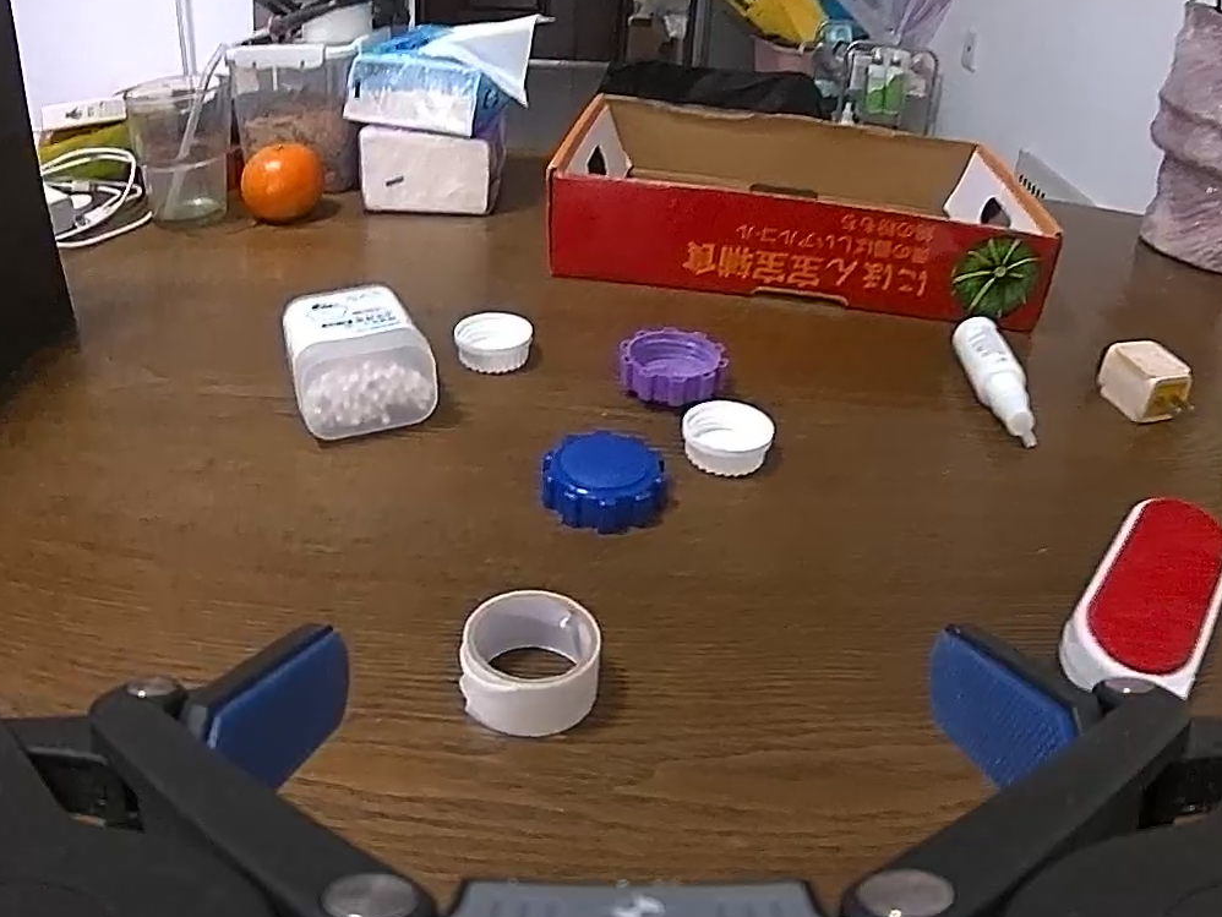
How wide must the gripper open to fit around the blue ridged lid near 603,478? In millimeters, please. Answer in JSON.

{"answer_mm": 54}

Estimate the real-world distance between the blue ridged lid near 603,478 and the purple ridged lid near 672,361. In millimeters, please. Answer in JSON.

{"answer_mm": 117}

Judging by the image, how wide do you think the purple ridged lid near 672,361 is? In millimeters, please. Answer in JSON.

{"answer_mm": 56}

Out of the blue ridged lid near 603,478 and the purple ridged lid near 672,361, which one is the farther away? Answer in JSON.

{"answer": "purple ridged lid"}

